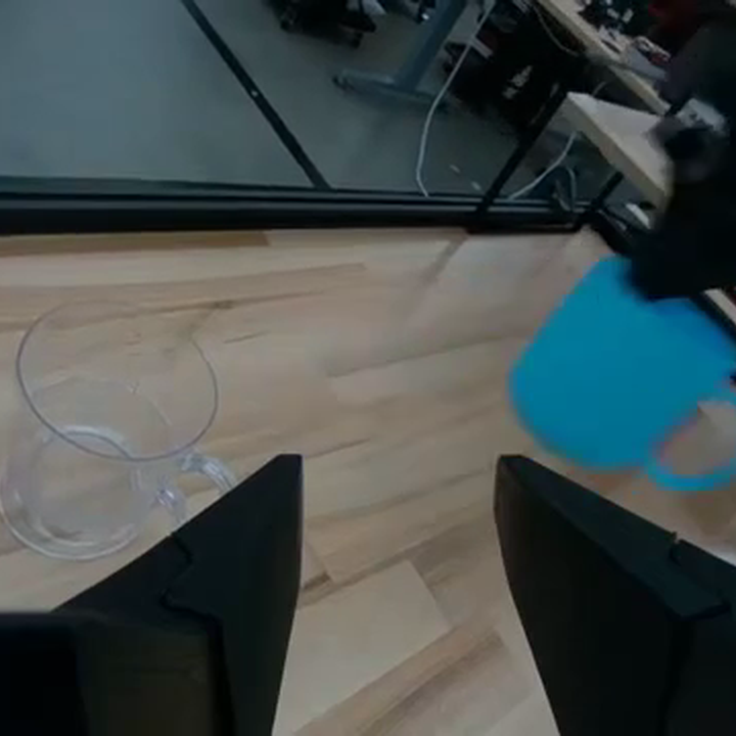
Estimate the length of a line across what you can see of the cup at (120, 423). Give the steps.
Actual size ~ 10.3 cm
Edges: (11, 443), (216, 406)
Apparent size = sqrt((216 - 11)**2 + (443 - 406)**2) = 208 px
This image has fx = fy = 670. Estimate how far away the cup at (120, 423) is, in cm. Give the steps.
Distance = focal length * actual size / apparent size = 670 * 10.3 / 208 = 33.2 cm
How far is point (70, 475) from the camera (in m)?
0.298
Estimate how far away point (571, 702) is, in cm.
7.8
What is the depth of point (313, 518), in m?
0.345
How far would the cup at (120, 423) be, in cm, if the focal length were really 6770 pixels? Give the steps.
Distance = focal length * actual size / apparent size = 6770 * 10.3 / 208 = 335.2 cm
